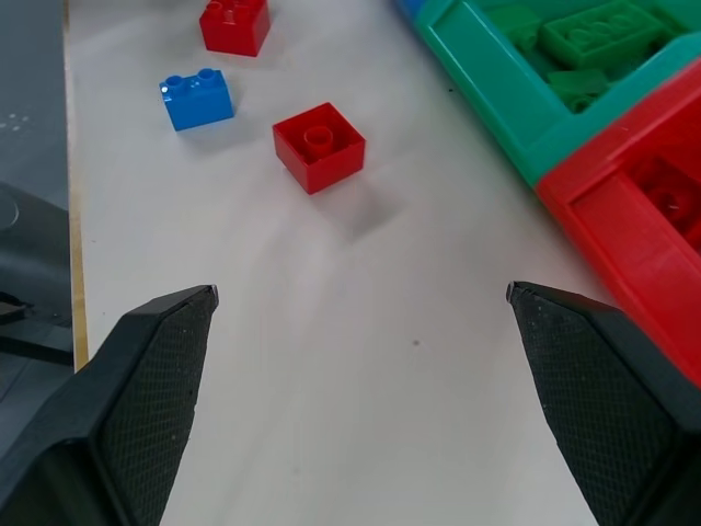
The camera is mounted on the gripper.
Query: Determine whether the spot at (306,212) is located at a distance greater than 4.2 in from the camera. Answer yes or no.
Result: yes
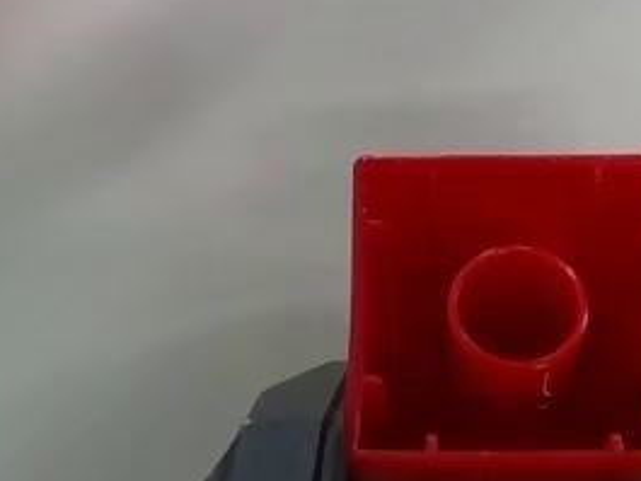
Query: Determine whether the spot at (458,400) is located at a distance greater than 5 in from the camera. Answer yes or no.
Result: no
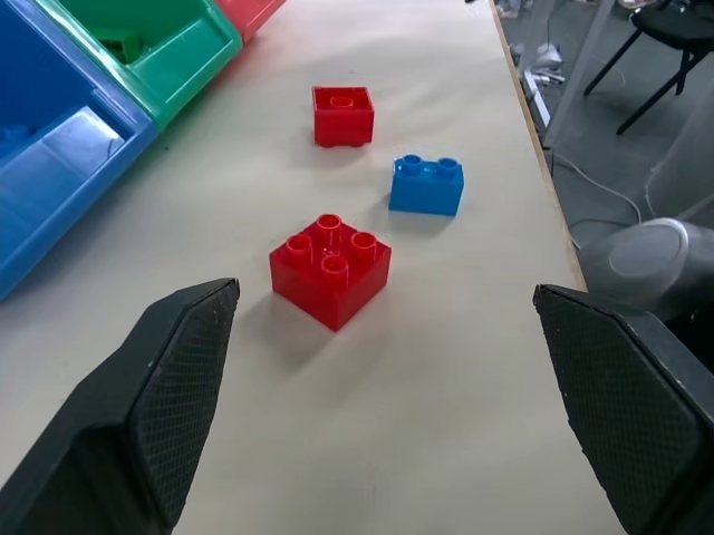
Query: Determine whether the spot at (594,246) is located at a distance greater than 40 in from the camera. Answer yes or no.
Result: no
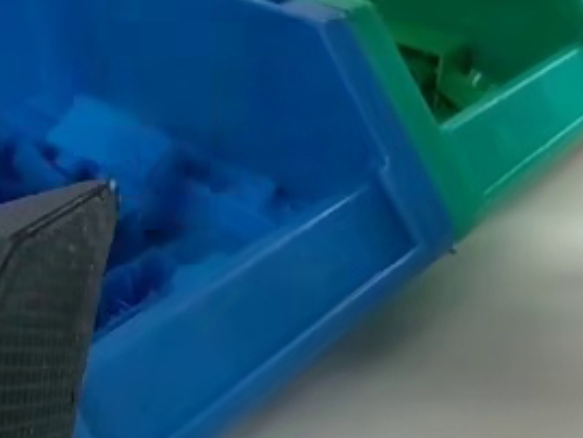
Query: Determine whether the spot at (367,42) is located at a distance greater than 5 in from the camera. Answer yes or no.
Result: yes
